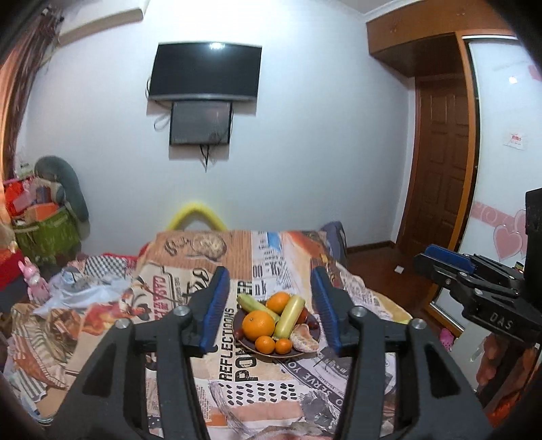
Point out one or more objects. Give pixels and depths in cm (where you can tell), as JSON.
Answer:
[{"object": "newspaper-print bedspread", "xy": [190, 291]}, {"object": "black wall-mounted TV", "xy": [205, 73], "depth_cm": 105.2}, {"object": "smaller dark screen", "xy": [201, 123], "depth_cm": 115.6}]

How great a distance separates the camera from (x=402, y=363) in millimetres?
64

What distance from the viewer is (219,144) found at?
1.28 metres

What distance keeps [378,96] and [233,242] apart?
1874 mm

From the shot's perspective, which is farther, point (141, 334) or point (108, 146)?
point (108, 146)

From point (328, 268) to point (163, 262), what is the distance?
534mm

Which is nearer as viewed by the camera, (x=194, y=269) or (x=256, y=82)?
(x=194, y=269)

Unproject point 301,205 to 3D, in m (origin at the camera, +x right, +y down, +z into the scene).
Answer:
(0.235, -0.097, 1.657)

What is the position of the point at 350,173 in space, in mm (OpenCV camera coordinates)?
(692, -389, 1710)

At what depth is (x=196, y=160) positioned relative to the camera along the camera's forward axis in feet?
4.26

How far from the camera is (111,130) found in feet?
3.33

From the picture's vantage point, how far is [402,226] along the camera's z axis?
2.01m

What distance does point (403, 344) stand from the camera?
2.72 inches

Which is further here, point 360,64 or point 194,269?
point 360,64

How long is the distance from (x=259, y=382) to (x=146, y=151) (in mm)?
1408

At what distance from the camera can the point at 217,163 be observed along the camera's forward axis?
4.443 feet

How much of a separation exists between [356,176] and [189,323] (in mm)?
1885

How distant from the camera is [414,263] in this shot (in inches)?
5.60
